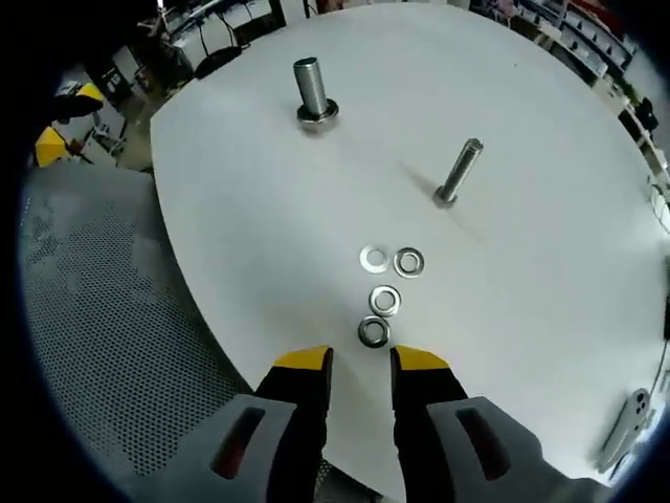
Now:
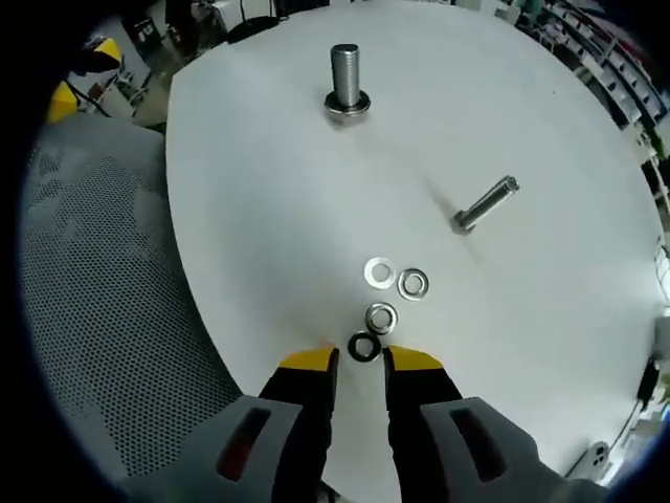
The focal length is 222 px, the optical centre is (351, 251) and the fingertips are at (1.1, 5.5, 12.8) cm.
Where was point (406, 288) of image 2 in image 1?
[402, 268]
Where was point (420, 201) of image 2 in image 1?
[400, 186]
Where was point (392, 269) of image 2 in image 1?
[385, 253]
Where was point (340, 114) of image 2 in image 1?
[313, 123]
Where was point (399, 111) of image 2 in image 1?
[366, 110]
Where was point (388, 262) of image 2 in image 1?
[381, 247]
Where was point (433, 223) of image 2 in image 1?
[416, 203]
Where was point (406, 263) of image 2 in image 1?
[398, 244]
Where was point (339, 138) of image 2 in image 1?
[314, 145]
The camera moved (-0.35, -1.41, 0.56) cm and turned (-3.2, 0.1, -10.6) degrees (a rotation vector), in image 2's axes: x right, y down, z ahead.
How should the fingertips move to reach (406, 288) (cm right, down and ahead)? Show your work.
In image 1: (402, 268)
Lens distortion: small
Corrected for the turn = (402, 268) rotated by (3.2, -0.1, 10.6) degrees = (399, 265)
Parallax in y = 265 - 288 = -23 px
Pixels from centre = 265 - 251 = 14 px
Depth = (focal length · move down - pixels from centre · move ahead) / parallax = (222 · (-1.41) - 14 · 0.56) / (-23) = (-313.02 - 7.84) / (-23) = -320.86 / (-23) = 14.0 cm
Right of the camera = (x - centre x) · depth / focal length = (406 - 351) · 14.0 / 222 = 3.5 cm
Down from the camera = (y - centre y) · depth / focal length = (288 - 251) · 14.0 / 222 = 2.3 cm
Offset = (right, down, depth) - fingertips = (3.5, 2.3, 14.0) - (1.1, 5.5, 12.8) = (2.4, -3.2, 1.2) cm
Would closing now pinch that exact spot? no
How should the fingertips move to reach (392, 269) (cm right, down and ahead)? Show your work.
In image 1: (385, 253)
Lens distortion: small
Corrected for the turn = (385, 253) rotated by (3.2, -0.1, 10.6) degrees = (385, 247)
Parallax in y = 247 - 269 = -22 px
Pixels from centre = 247 - 251 = -4 px
Depth = (focal length · move down - pixels from centre · move ahead) / parallax = (222 · (-1.41) - (-4) · 0.56) / (-22) = (-313.02 - (-2.24)) / (-22) = -310.78 / (-22) = 14.1 cm
Right of the camera = (x - centre x) · depth / focal length = (392 - 351) · 14.1 / 222 = 2.6 cm
Down from the camera = (y - centre y) · depth / focal length = (269 - 251) · 14.1 / 222 = 1.1 cm
Offset = (right, down, depth) - fingertips = (2.6, 1.1, 14.1) - (1.1, 5.5, 12.8) = (1.5, -4.4, 1.3) cm
Would closing now pinch that exact spot? no
